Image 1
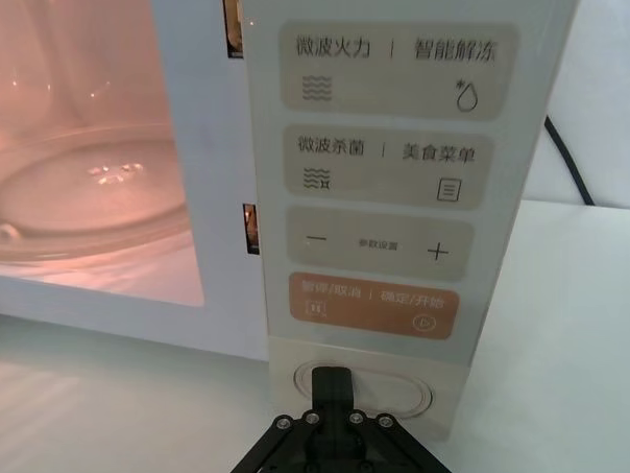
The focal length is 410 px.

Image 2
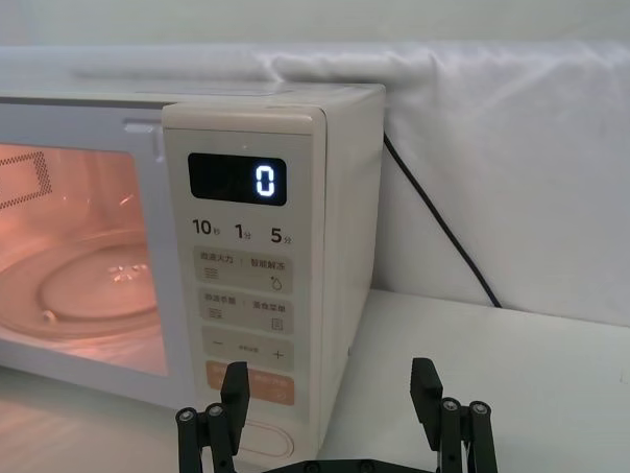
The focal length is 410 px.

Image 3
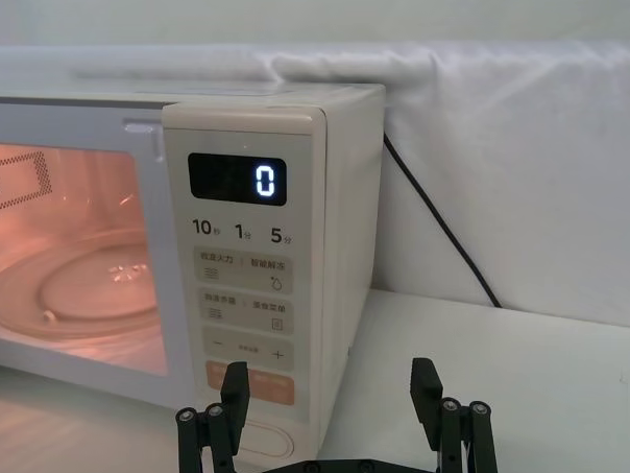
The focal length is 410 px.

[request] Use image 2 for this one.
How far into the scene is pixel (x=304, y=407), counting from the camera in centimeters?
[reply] 25.1 cm
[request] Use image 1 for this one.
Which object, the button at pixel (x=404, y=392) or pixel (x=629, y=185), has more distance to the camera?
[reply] Pixel (x=629, y=185)
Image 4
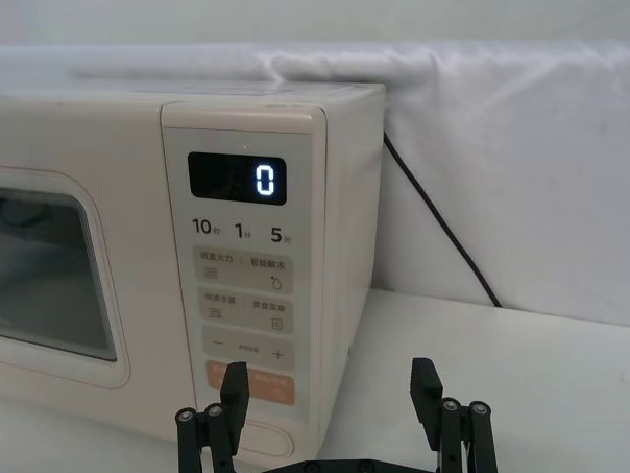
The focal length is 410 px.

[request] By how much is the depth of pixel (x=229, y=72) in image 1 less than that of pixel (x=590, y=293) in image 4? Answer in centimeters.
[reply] 35.0 cm
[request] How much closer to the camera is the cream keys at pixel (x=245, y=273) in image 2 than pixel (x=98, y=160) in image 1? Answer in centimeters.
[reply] 13.3 cm
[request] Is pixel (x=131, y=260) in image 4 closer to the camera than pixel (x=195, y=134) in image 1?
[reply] No
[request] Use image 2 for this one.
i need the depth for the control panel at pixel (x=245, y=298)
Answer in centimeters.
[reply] 23.1 cm
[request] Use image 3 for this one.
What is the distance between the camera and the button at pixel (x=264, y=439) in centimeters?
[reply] 27.0 cm
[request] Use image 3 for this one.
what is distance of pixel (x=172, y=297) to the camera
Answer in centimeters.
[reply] 24.6 cm
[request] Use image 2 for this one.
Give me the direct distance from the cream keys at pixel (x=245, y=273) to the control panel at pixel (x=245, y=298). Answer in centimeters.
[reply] 1.6 cm
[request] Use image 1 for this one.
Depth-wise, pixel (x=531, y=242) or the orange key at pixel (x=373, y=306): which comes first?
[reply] The orange key at pixel (x=373, y=306)
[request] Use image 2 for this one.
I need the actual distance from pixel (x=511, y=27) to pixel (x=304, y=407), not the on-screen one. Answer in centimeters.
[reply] 49.0 cm
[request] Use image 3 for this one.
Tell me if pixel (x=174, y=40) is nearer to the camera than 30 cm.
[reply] No
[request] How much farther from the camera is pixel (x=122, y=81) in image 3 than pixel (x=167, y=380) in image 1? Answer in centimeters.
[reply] 28.0 cm
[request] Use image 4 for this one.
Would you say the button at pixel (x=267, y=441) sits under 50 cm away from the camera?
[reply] Yes
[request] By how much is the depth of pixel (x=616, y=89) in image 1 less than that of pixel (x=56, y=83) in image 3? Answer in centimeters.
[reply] 22.4 cm
